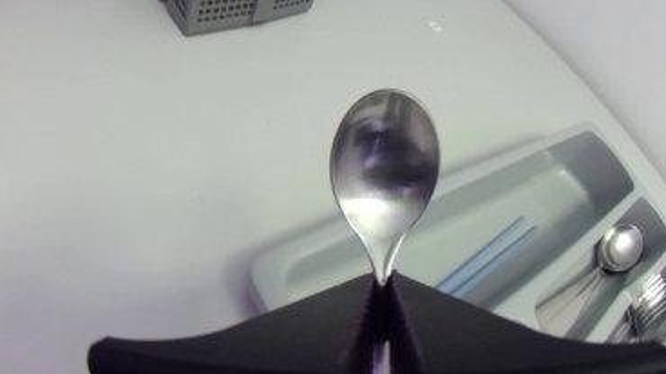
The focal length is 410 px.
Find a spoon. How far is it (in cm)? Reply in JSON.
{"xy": [384, 167], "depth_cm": 10.1}
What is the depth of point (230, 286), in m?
0.206
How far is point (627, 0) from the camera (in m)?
0.530
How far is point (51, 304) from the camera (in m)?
0.151
